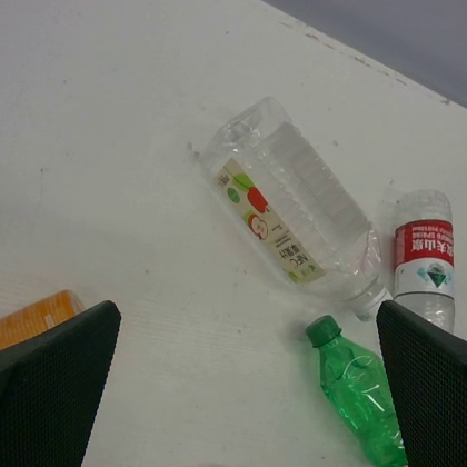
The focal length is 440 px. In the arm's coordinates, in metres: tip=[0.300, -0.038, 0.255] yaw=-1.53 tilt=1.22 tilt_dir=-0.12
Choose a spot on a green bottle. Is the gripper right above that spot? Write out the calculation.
Green bottle: at (354, 377)
Spot straight below the gripper: (129, 378)
Error right in the image ≈ 0.190 m
Error up in the image ≈ 0.005 m
Image right, in the arm's axes = (cos(yaw), sin(yaw)) = (cos(-1.53), sin(-1.53)) = (0.041, -0.999)
Image up, in the arm's axes = (-sin(yaw), cos(yaw)) = (0.999, 0.041)
Move = error right × image right + error up × image up = 0.190 × (0.041, -0.999) + 0.005 × (0.999, 0.041) = (0.013, -0.190) m
Goal = tip + move = (0.300, -0.038) + (0.013, -0.190) = (0.313, -0.228) m
Distance to move = √(0.013² + (-0.190)²) = 0.190 m
Lined up (within 0.02 m)? 0.190 ≥ 0.02, so no
